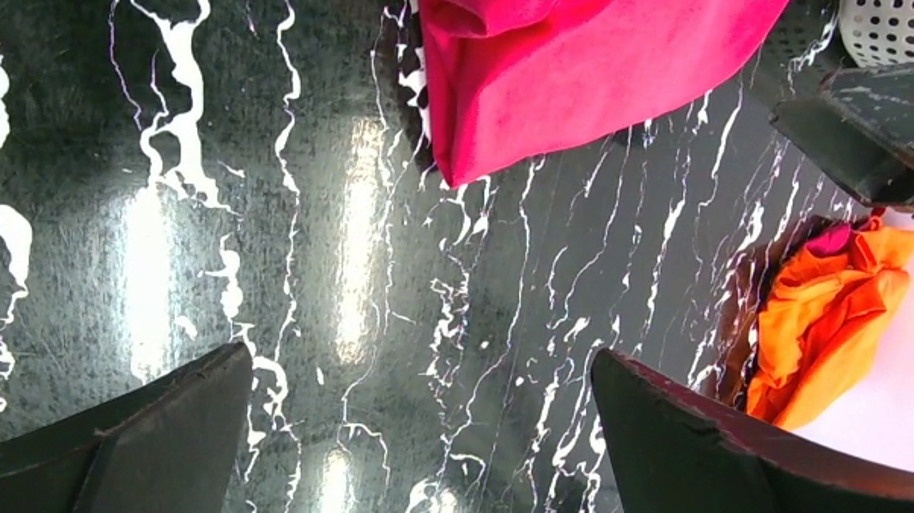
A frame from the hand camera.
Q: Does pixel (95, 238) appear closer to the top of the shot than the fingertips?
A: yep
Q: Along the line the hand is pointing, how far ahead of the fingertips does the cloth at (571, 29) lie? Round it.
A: 0.13 m
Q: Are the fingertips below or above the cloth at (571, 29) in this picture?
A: below
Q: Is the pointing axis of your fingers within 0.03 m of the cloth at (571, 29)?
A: nope
